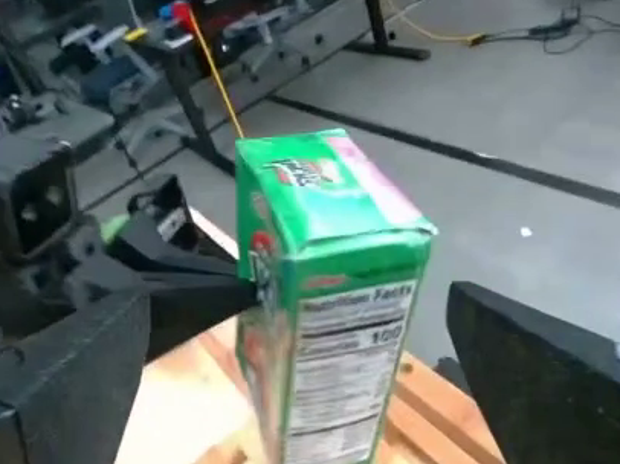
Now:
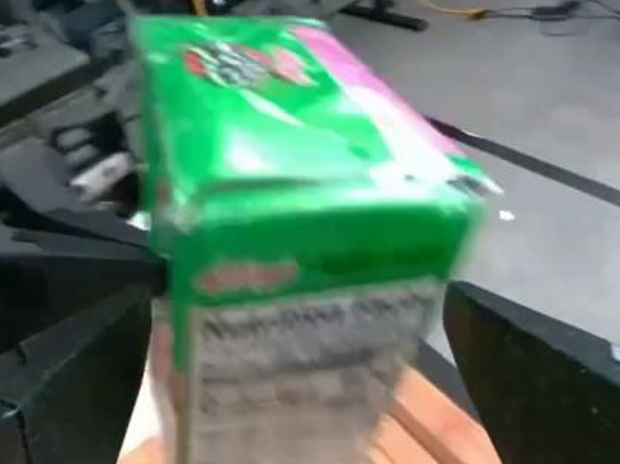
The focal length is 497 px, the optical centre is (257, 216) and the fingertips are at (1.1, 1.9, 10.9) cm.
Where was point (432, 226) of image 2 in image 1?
[407, 253]
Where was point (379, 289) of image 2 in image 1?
[385, 284]
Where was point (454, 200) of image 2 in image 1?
[416, 239]
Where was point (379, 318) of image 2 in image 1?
[385, 299]
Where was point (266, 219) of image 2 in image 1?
[332, 255]
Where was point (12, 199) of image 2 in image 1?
[132, 251]
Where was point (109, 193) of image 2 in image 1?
[174, 236]
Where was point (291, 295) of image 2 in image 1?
[344, 289]
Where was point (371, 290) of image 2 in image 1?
[381, 285]
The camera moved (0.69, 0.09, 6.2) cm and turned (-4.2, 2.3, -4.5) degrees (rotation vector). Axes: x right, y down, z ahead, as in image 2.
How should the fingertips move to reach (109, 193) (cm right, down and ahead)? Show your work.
In image 1: (174, 236)
Lens distortion: small
Corrected for the turn = (174, 236) rotated by (4.2, -2.3, 4.5) degrees = (153, 192)
Disparity in x = 153 - 109 = 44 px
Pixels from centre = 153 - 257 = -104 px
Depth = (focal length × move right - pixels from centre × move ahead) / disparity = (497 × 0.69 - (-104) × 6.2) / 44 = (342.93 - (-644.8)) / 44 = 987.73 / 44 = 22.4 cm
Right of the camera = (x - centre x) × depth / focal length = (109 - 257) × 22.4 / 497 = -6.7 cm
Down from the camera = (y - centre y) × depth / focal length = (193 - 216) × 22.4 / 497 = -1.0 cm
Offset = (right, down, depth) - fingertips = (-6.7, -1.0, 22.4) - (1.1, 1.9, 10.9) = (-7.8, -2.9, 11.5) cm
Between the fingers? no
